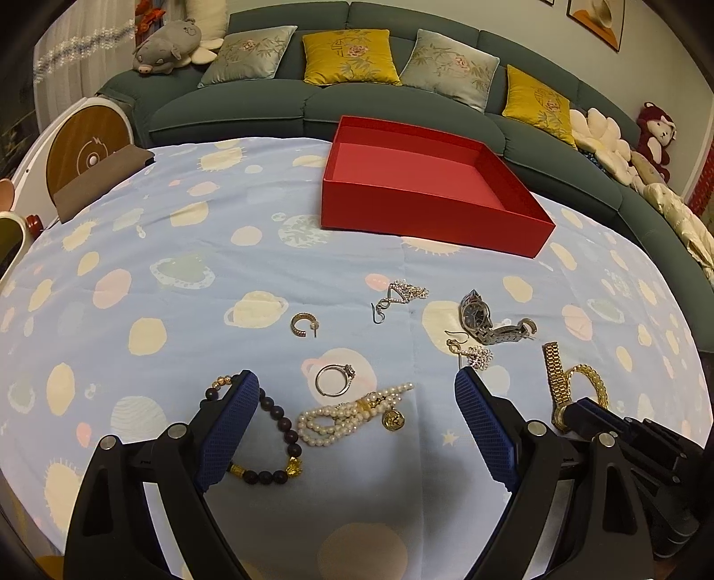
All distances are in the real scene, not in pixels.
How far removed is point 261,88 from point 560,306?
1.14m

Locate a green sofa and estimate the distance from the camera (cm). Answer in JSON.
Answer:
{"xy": [402, 98], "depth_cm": 79.2}

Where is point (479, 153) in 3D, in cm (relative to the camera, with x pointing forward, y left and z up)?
(39.0, -20.4, 24.8)

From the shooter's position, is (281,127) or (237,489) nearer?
(237,489)

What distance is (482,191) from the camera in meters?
0.35

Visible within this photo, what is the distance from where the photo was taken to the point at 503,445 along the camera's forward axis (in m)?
0.07

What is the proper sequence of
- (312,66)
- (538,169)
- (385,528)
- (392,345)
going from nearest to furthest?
(385,528) < (392,345) < (538,169) < (312,66)

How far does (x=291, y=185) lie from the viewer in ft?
0.97

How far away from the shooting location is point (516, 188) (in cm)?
29.8

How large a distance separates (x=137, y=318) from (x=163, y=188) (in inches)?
8.73

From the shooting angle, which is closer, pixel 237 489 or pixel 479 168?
pixel 237 489

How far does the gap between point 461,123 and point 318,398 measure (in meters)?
0.97

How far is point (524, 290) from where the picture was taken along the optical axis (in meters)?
0.23

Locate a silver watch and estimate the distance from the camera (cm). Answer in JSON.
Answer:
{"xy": [484, 324], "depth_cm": 18.6}

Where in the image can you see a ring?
(334, 379)

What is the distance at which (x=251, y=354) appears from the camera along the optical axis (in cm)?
16.5

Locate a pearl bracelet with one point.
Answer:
[353,413]

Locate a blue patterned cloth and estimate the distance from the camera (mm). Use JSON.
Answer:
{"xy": [179, 250], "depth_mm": 214}

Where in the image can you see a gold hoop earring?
[302, 325]

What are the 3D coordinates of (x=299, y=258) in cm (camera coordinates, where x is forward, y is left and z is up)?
(22.4, 4.9, 3.5)

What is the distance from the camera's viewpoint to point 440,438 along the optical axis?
0.14m

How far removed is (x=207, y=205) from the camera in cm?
26.0

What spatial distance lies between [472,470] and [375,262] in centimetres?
17.4
